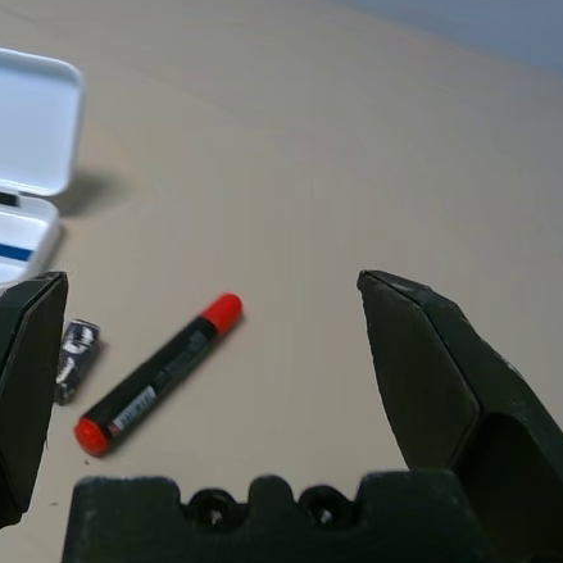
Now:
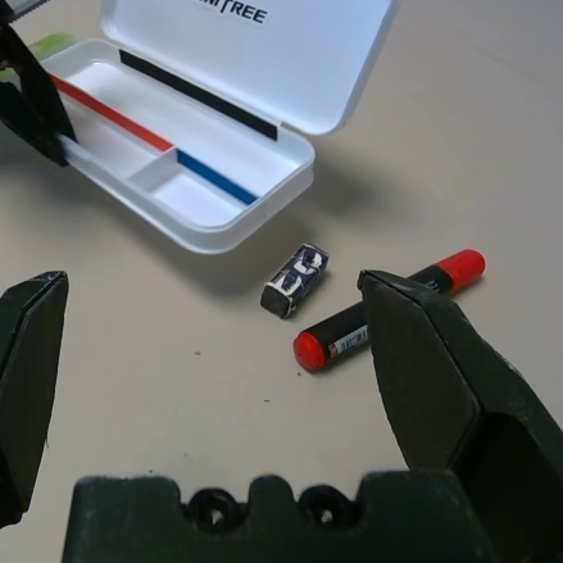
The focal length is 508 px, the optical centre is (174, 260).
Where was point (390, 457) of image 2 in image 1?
hidden
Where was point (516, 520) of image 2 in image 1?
on the gripper
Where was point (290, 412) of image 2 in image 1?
hidden
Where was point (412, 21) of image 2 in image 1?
[155, 82]
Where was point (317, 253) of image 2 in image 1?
[85, 327]
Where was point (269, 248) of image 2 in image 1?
hidden
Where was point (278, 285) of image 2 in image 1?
hidden
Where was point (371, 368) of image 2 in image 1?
[155, 436]
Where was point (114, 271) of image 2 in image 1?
out of view
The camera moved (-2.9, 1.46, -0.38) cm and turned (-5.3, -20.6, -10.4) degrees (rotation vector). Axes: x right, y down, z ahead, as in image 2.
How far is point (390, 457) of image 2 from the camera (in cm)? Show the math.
In image 1: hidden, so can't triangulate
Depth ≈ 20.8 cm
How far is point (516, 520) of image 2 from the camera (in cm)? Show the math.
In image 1: it moves with the camera, so can't triangulate
Depth ≈ 7.2 cm
